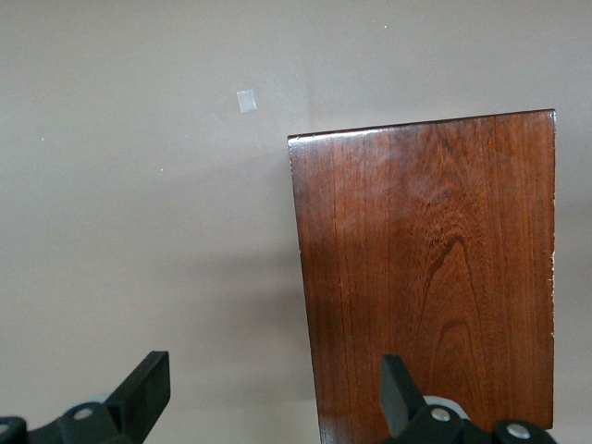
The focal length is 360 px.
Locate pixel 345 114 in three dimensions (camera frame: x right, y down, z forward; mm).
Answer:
(70, -168, 537)

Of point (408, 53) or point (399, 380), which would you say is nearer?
point (399, 380)

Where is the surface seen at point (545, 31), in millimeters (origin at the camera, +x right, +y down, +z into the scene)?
(361, -285, 522)

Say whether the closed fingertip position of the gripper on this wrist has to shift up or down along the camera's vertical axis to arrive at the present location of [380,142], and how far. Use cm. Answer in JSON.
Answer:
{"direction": "up", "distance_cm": 14.1}

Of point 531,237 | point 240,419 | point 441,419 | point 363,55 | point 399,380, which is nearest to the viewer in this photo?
point 441,419

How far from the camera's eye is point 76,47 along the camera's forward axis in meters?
0.518

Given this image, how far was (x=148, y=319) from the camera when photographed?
58.4 cm

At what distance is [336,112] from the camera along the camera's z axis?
53.7cm

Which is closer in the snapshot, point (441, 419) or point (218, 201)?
point (441, 419)

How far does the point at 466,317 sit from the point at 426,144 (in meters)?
0.182

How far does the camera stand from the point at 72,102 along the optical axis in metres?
0.530

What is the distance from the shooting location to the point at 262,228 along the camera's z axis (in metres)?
0.562

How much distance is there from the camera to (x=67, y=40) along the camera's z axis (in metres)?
0.517

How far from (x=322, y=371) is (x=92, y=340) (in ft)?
1.400

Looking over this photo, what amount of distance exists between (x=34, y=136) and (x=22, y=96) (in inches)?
2.30

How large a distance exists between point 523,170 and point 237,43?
412 mm

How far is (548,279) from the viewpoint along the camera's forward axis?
36.3 cm

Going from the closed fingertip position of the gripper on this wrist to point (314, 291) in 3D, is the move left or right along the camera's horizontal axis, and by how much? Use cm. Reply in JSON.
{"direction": "right", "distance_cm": 2.6}

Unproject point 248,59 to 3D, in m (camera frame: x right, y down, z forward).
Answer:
(-0.074, -0.244, 0.523)

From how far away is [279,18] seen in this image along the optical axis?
515mm

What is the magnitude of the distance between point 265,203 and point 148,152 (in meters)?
0.194

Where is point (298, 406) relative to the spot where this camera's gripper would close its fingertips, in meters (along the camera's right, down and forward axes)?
(0.009, 0.246, 0.446)

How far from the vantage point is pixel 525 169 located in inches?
13.61

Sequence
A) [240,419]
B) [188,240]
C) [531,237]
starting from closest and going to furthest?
1. [531,237]
2. [188,240]
3. [240,419]

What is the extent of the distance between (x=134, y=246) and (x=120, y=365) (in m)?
0.208

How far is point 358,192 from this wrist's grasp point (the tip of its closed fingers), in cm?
21.7
